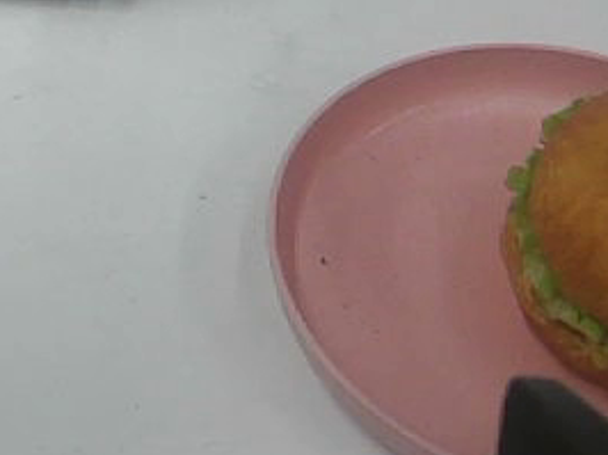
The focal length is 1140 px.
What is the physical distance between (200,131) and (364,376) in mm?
136

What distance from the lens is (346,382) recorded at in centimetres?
38.3

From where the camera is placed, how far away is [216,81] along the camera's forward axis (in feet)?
1.652

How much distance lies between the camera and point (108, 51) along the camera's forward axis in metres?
0.514

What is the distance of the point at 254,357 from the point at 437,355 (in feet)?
0.214

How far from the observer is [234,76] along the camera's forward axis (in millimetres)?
506

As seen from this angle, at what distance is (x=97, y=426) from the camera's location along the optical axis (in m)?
0.394

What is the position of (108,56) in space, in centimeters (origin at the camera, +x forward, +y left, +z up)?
(51.3, 8.9, 7.8)

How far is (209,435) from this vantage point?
0.394 metres

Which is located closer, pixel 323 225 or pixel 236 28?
pixel 323 225

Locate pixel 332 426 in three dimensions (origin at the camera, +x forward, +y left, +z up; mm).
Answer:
(398, -9, -68)

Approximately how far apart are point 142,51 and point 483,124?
15.6 centimetres

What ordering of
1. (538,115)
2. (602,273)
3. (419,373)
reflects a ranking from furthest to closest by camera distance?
(538,115) > (419,373) > (602,273)

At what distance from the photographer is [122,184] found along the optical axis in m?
0.464

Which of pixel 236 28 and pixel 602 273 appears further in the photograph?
pixel 236 28

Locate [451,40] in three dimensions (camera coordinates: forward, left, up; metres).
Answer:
(0.526, -0.067, 0.086)

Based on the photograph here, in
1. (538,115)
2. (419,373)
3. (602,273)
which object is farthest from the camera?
(538,115)

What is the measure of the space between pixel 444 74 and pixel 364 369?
139 millimetres

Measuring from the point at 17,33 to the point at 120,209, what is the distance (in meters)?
0.122

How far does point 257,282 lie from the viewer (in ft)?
1.428

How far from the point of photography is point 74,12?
53.1 cm
